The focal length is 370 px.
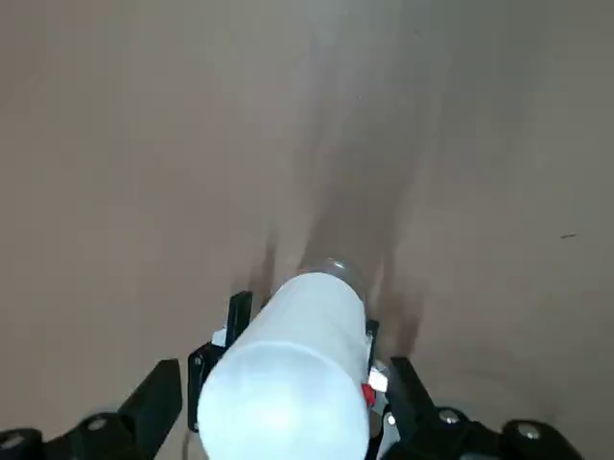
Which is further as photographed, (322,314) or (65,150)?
(65,150)

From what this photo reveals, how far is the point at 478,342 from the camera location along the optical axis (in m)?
0.285

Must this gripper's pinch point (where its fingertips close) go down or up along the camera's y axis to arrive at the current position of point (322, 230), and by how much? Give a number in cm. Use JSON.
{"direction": "up", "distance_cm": 5.6}

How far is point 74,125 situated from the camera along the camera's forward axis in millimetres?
316

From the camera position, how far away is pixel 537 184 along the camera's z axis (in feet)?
0.878

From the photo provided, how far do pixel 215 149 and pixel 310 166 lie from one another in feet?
0.258

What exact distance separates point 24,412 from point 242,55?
1.272ft

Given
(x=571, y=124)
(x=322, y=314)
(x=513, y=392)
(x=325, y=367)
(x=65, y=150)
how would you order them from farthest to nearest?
(x=65, y=150) → (x=513, y=392) → (x=571, y=124) → (x=322, y=314) → (x=325, y=367)

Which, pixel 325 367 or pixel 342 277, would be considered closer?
pixel 325 367

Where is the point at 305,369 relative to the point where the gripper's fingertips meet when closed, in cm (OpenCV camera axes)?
(0.8, -1.1, -3.8)

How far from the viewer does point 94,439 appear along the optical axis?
91 mm

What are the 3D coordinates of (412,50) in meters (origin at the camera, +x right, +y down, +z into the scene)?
(0.076, -0.133, 0.271)

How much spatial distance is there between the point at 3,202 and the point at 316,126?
29.2cm

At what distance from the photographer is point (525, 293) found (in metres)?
0.276

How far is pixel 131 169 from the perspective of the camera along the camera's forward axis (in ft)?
1.025

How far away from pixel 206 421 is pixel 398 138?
8.99 inches

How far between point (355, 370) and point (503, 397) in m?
0.228

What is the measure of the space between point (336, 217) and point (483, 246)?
0.112m

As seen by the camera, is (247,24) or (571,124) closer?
(571,124)

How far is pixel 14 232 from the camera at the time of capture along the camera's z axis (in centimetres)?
33.6

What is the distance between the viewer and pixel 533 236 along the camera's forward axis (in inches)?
10.69

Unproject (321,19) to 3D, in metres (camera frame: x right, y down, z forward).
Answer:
(0.010, -0.160, 0.278)

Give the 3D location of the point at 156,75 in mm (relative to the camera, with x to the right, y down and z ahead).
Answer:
(-123, -128, 301)

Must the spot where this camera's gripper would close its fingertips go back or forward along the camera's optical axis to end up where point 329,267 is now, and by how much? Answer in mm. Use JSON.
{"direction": "forward", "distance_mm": 140}

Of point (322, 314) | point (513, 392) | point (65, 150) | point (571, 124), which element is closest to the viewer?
point (322, 314)

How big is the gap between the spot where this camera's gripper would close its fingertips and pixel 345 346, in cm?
3.3

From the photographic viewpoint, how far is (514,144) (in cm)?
26.7
